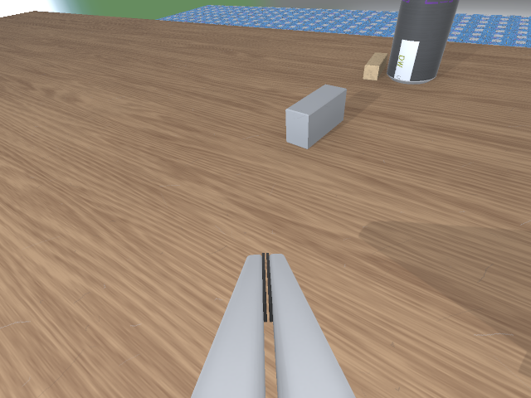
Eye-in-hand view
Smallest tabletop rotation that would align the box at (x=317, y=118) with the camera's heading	43 degrees
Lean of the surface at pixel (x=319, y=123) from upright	0 degrees
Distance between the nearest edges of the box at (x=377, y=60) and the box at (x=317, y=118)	10.3 cm
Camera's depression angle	42 degrees
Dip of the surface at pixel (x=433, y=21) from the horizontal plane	90 degrees
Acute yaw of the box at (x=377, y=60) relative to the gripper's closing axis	60 degrees
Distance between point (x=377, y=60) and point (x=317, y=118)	17.4 cm
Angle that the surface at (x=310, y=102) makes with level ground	0 degrees
